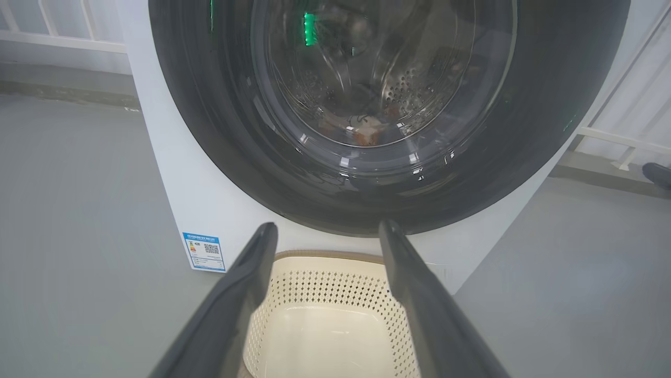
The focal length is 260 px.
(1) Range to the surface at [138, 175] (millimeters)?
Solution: 684
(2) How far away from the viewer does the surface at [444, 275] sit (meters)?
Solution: 0.508
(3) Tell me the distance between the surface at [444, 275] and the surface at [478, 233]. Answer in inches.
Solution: 4.8
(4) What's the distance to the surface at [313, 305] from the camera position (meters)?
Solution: 0.510
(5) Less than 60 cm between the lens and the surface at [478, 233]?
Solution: Yes.
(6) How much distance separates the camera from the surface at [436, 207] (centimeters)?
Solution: 36.0
